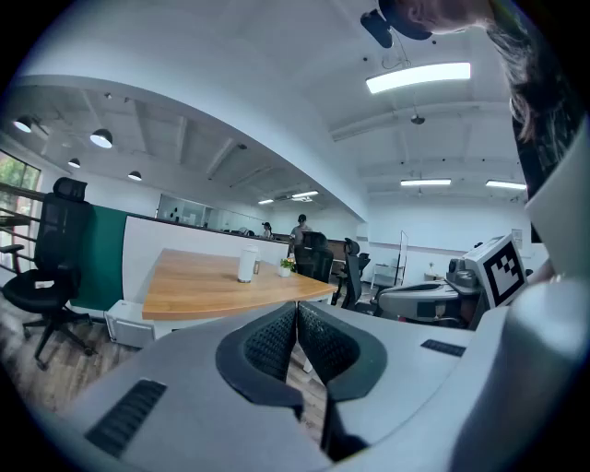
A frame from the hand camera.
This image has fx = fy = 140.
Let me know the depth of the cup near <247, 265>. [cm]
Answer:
Looks like 69.0 centimeters.
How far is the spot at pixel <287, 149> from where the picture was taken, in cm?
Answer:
Estimated at 190.4 centimeters.
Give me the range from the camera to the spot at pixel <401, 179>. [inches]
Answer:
Looks like 132.1 inches.
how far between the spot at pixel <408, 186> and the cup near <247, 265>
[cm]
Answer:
Roughly 505.1 centimeters in a straight line.
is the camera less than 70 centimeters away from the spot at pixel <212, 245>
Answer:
no
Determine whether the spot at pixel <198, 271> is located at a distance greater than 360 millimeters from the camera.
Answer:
yes
